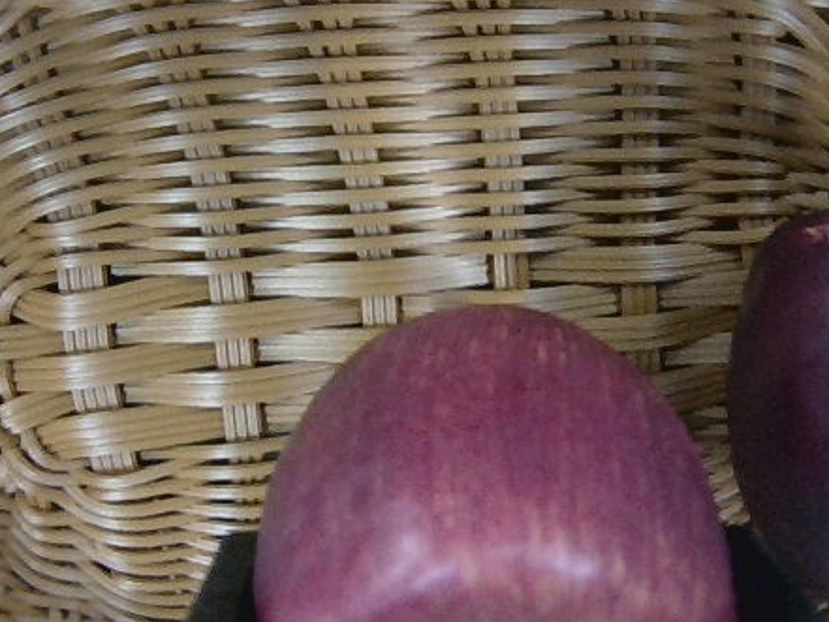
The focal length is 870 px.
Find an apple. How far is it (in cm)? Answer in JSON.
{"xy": [493, 525], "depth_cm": 11.7}
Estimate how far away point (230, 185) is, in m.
0.198
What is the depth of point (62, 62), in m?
0.191
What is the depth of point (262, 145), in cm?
19.8
